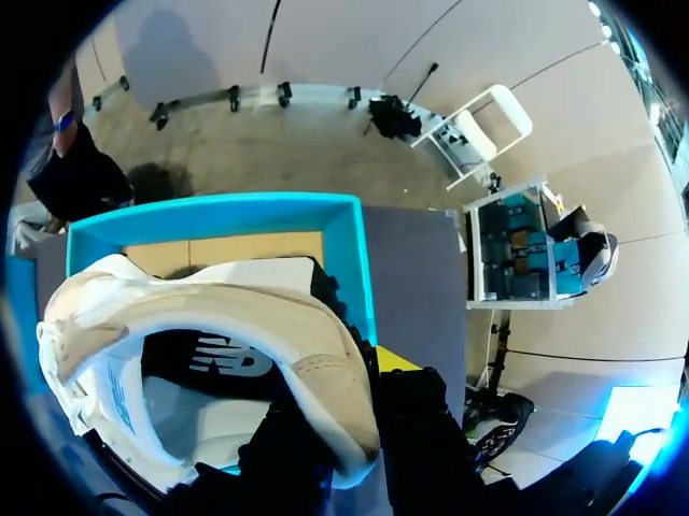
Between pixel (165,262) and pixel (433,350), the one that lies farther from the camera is pixel (433,350).
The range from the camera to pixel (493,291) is 138 cm.
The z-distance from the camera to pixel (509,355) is 152 cm.
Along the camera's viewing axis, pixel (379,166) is 136 cm out.
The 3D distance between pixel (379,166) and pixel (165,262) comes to 135 cm.
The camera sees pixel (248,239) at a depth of 30 cm.
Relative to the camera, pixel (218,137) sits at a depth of 95 cm.
